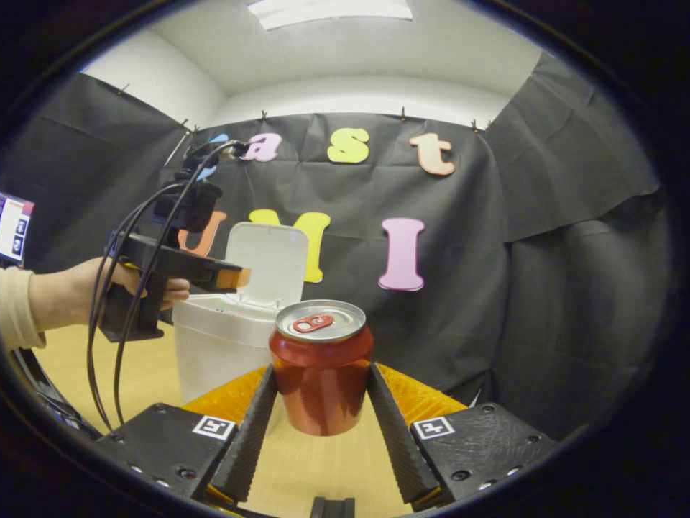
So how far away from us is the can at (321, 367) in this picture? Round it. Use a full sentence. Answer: The can at (321, 367) appears at a camera distance of 0.10 m.
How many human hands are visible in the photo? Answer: Just one
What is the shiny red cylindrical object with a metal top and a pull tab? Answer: A drink can
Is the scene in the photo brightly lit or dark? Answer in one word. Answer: Bright
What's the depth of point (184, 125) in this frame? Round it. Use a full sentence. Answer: Point (184, 125) sits 1.00 m from the camera.
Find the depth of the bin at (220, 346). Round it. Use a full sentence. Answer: Measured from the camera, the bin at (220, 346) is 0.29 m away.
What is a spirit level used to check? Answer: A spirit level is used to check whether a surface is perfectly horizontal or vertical.
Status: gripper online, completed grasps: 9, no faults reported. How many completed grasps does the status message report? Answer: The status message reports 9 completed grasps.
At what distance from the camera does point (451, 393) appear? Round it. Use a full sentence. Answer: The distance from the camera to point (451, 393) is 0.71 m.
